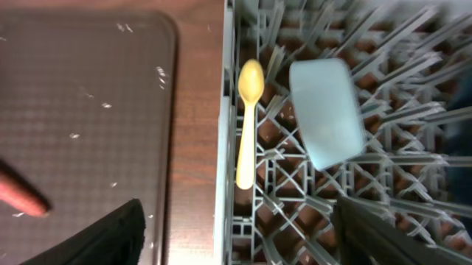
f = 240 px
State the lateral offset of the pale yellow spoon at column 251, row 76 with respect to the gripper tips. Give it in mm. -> 21 right
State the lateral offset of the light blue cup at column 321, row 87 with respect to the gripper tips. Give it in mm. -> 78 right
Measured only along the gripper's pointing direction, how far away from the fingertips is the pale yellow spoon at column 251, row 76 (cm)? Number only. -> 22.8
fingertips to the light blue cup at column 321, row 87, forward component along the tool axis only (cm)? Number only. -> 13.9
